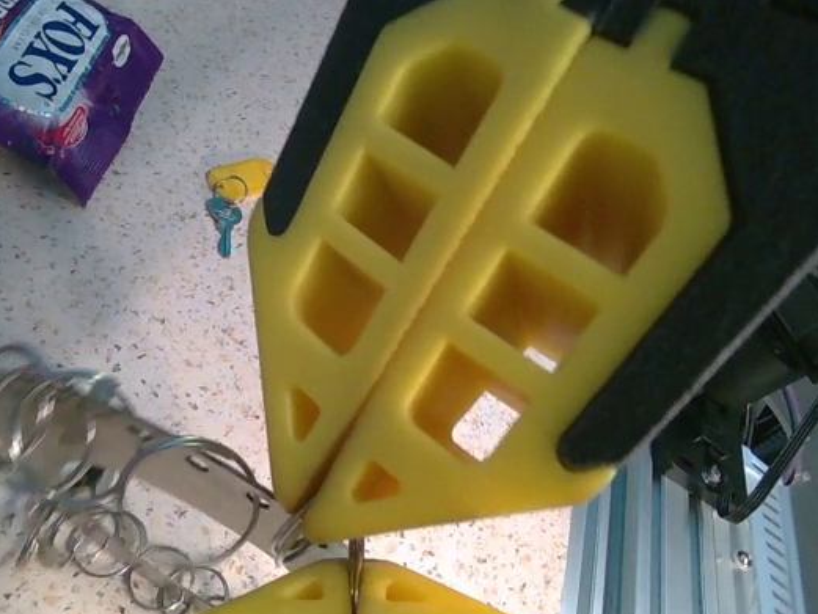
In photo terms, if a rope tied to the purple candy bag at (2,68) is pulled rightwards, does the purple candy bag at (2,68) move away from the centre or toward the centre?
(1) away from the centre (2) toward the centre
2
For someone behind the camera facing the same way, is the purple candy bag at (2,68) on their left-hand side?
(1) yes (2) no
1
